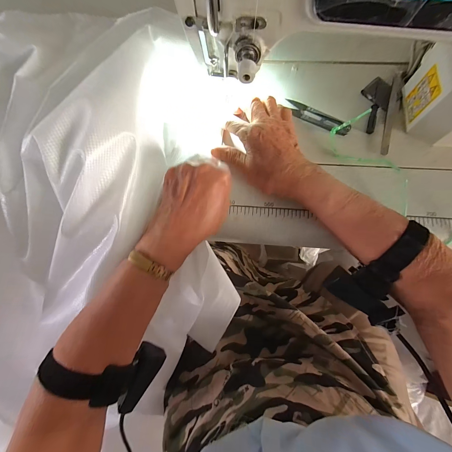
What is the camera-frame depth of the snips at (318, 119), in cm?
32.9
